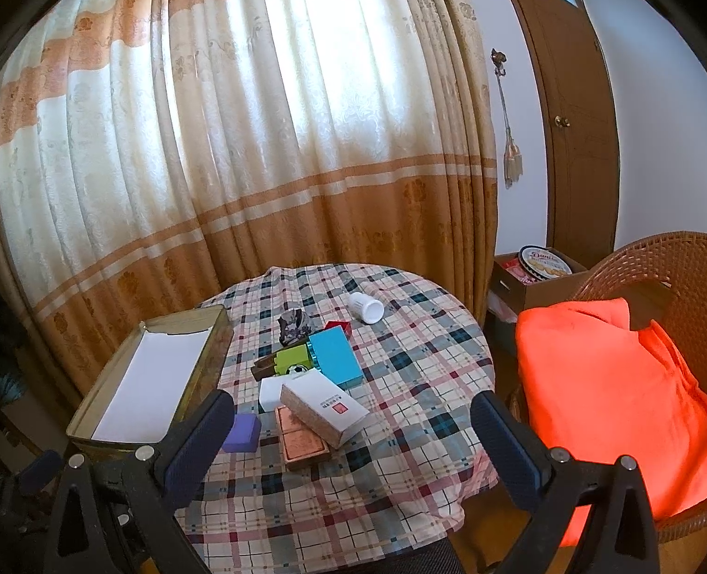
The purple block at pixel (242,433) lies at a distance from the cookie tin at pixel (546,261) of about 118 cm.
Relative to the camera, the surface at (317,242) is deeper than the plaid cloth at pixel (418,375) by 46 cm.
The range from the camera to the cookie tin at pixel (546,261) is 97 cm.
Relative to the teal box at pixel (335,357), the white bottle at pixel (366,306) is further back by 10 cm.
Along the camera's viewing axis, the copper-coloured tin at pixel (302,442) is 23 cm out.
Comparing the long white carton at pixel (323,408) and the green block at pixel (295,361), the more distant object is the green block.
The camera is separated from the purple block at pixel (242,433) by 24 cm.
